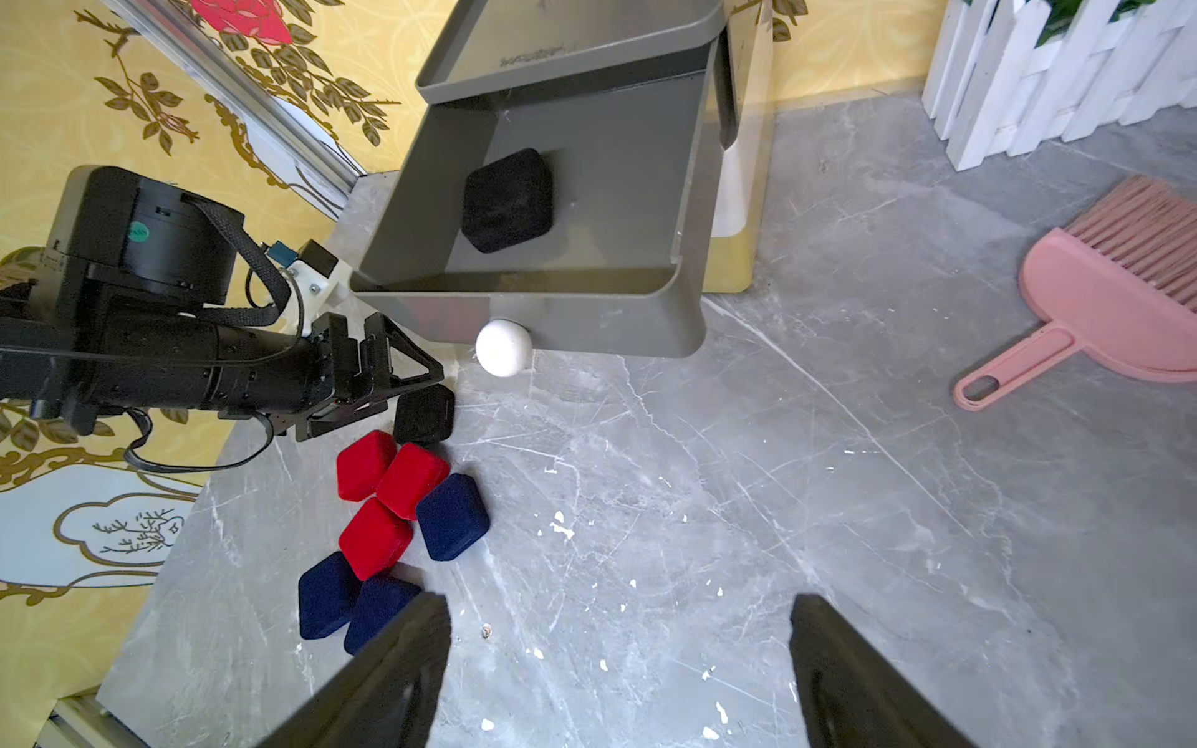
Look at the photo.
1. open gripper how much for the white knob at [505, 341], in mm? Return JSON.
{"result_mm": 29}
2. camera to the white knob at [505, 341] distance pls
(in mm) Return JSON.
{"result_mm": 216}
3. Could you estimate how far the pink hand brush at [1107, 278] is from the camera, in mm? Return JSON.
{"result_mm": 286}
